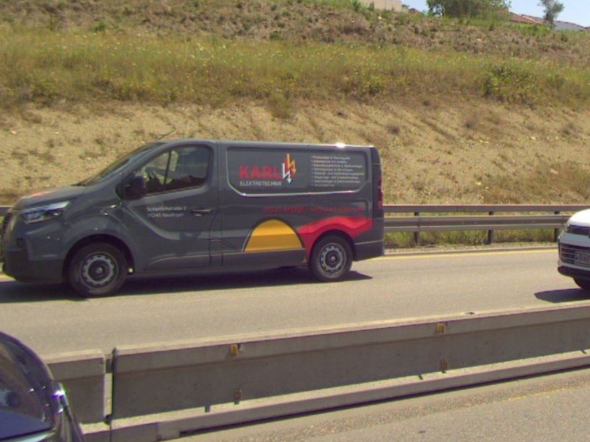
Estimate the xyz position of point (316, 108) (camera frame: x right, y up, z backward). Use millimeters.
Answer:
(702, 3398, -21601)

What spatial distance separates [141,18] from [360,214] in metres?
28.1

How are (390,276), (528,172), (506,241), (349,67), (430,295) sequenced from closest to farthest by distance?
(430,295) < (390,276) < (506,241) < (528,172) < (349,67)

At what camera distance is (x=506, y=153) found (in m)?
22.4

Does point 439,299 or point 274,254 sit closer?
point 439,299

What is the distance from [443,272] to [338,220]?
180 centimetres

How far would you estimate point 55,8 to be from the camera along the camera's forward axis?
34.3 metres

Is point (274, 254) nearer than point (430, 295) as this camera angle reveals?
No

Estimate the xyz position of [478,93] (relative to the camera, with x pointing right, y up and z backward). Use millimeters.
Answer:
(7125, 4744, -25779)

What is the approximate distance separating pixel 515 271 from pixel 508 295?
83.5 inches

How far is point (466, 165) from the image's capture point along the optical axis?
2102cm

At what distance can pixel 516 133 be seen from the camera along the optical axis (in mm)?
23854

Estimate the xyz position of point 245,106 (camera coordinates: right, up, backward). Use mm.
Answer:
(-1432, 3268, -20717)

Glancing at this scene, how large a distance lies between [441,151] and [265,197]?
13.1 meters

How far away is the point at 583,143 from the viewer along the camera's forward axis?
24938 mm

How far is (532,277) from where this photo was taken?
9774 mm

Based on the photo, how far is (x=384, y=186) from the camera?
10131 mm

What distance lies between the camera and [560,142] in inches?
962

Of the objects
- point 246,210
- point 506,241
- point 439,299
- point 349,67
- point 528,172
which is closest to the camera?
point 439,299

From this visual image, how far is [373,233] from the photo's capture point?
10.1m

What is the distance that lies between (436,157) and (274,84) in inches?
219

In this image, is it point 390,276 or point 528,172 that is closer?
point 390,276

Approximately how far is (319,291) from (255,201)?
155 centimetres
